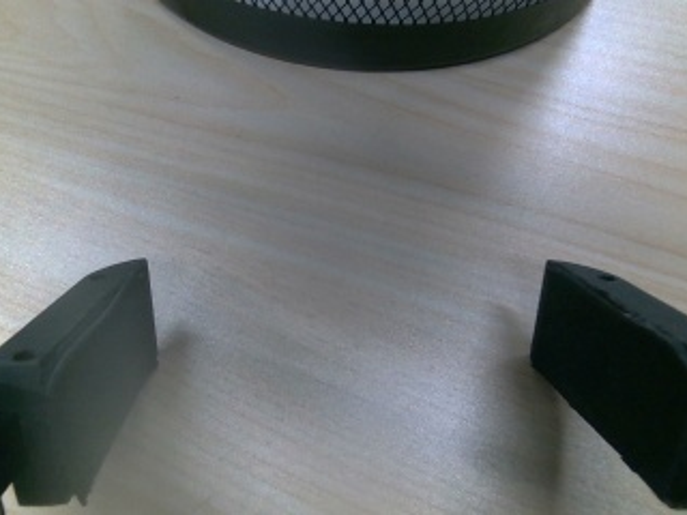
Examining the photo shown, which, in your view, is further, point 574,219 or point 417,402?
point 574,219

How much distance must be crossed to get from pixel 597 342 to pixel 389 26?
0.102 meters

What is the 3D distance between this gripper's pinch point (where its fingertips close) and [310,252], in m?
0.011

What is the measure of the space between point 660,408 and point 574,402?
0.67 inches

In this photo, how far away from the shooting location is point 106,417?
70 mm

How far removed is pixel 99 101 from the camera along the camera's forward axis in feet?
0.441

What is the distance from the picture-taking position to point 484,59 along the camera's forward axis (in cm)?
15.4

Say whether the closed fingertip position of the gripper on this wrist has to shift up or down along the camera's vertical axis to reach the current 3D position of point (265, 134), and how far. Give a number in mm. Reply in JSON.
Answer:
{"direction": "up", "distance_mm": 42}

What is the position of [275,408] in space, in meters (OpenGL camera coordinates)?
(-0.014, -0.032, -0.098)

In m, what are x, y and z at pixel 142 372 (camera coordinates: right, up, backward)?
(-0.041, -0.024, -0.092)

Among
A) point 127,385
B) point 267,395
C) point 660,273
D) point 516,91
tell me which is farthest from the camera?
point 516,91

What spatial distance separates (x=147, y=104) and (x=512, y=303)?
116 mm

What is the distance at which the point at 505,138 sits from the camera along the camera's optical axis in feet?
0.456

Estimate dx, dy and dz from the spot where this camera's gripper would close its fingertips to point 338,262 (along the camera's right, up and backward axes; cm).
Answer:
(0.0, 0.5, -0.3)

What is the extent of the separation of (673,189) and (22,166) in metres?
0.179

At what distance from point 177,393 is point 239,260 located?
34 mm

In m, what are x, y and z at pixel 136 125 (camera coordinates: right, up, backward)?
(-0.061, 0.039, -0.131)

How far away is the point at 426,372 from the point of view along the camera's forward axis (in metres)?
0.105

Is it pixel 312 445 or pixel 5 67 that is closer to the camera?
pixel 312 445

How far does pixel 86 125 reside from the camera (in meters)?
0.130

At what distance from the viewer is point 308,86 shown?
0.143 meters

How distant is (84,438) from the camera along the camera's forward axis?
65 millimetres

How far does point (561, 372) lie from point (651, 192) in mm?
76

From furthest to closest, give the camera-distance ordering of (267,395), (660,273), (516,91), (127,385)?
(516,91)
(660,273)
(267,395)
(127,385)

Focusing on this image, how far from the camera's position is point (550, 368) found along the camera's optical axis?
90 millimetres

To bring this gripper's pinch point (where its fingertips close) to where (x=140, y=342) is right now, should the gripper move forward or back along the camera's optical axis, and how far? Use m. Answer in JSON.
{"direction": "back", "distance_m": 0.032}

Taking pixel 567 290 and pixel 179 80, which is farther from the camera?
pixel 179 80
